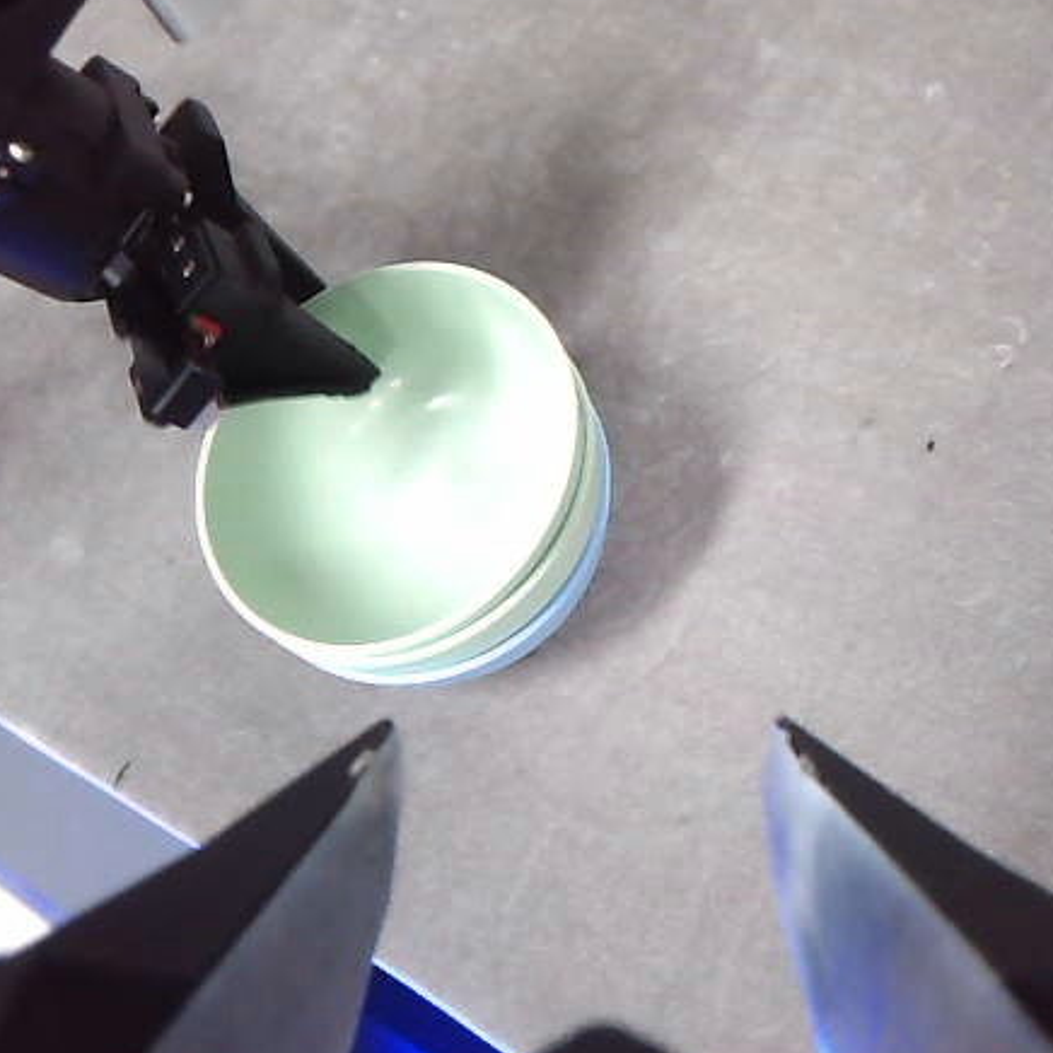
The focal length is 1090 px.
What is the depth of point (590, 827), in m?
0.377
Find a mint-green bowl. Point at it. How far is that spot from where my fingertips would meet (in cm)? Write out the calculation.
Where the fingertips would meet: at (585, 747), depth ≈ 13.4 cm
Mint-green bowl: at (365, 522), depth ≈ 40.5 cm
Forward = object depth - fingertip depth = 40.5 - 13.4 = 27.1 cm
Right of the fingertips ≈ -8.2 cm
Down from the fingertips ≈ -3.1 cm
Straight-line distance = √(forward² + right² + down²) = √(27.1² + (-8.2)² + (-3.1)²) = 28.5 cm
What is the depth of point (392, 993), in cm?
37.1
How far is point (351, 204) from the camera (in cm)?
50.6
